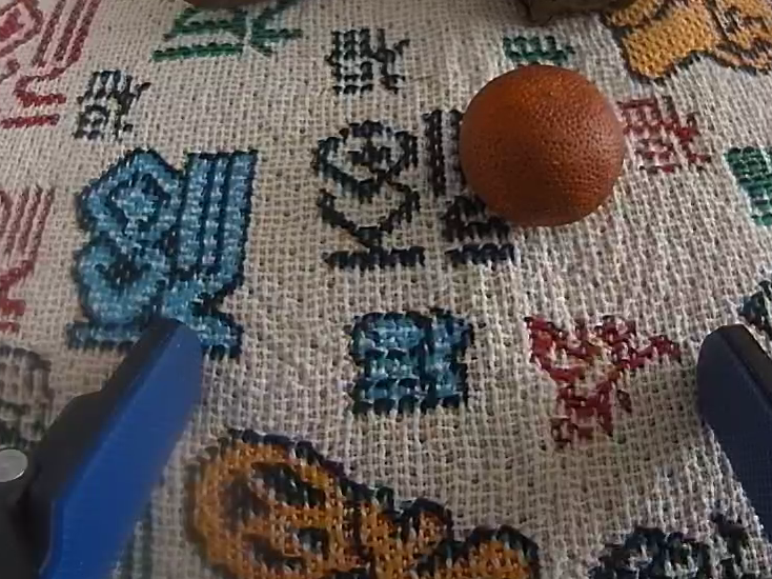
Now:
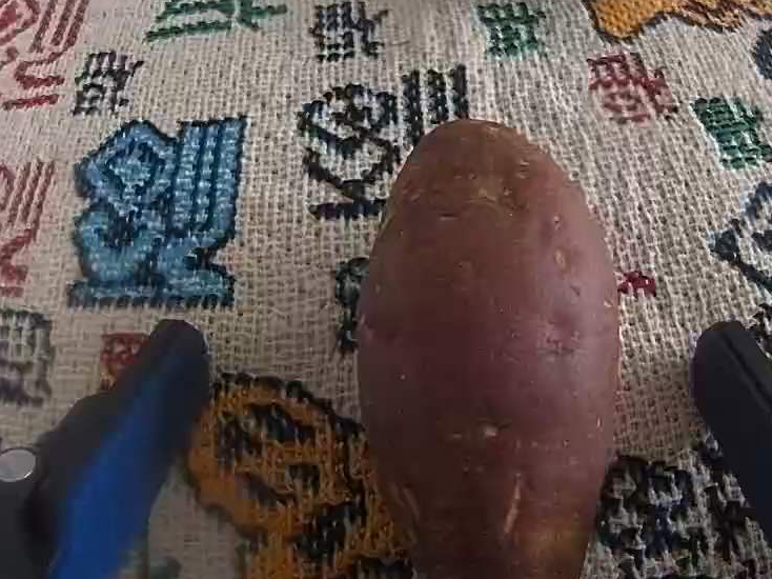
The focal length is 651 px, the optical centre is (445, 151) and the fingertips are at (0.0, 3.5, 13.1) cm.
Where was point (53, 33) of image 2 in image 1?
[56, 46]
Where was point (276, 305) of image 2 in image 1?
[286, 360]
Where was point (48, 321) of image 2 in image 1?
[47, 362]
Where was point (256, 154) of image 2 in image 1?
[266, 193]
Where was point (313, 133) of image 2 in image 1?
[328, 173]
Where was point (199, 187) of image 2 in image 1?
[206, 227]
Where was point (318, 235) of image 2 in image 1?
[331, 286]
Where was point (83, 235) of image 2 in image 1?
[83, 271]
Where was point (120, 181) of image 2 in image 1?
[122, 215]
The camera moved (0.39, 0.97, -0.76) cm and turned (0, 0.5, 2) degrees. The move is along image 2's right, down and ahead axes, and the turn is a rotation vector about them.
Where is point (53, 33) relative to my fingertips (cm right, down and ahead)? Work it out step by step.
In image 1: (56, 46)
Lens distortion: too large to triangulate
Depth by eye ≈ 17.3 cm
Right of the camera ≈ -12.2 cm
Down from the camera ≈ -3.7 cm
From the fingertips = (right, down, depth) - fingertips = (-12.2, -3.7, 17.3) - (0.0, 3.5, 13.1) = (-12.2, -7.2, 4.2) cm
Would the fingertips close on that exact spot? no
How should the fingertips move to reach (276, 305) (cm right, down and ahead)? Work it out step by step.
In image 1: (286, 360)
Lens distortion: small
With the camera's turn undone = (286, 360) rotated by (0, -0.5, -2) degrees = (287, 366)
Parallax in y = 366 - 305 = 61 px
Pixels from centre = 366 - 151 = 215 px
Depth = (focal length * move down - pixels from centre * move ahead) / parallax = (651 * 0.97 - 215 * (-0.76)) / 61 = (631.47 - (-163.4)) / 61 = 794.87 / 61 = 13.0 cm
Right of the camera ≈ -3.5 cm
Down from the camera ≈ 3.2 cm
From the fingertips = (right, down, depth) - fingertips = (-3.5, 3.2, 13.0) - (0.0, 3.5, 13.1) = (-3.5, -0.3, -0.1) cm
Would the fingertips close on that exact spot? maybe
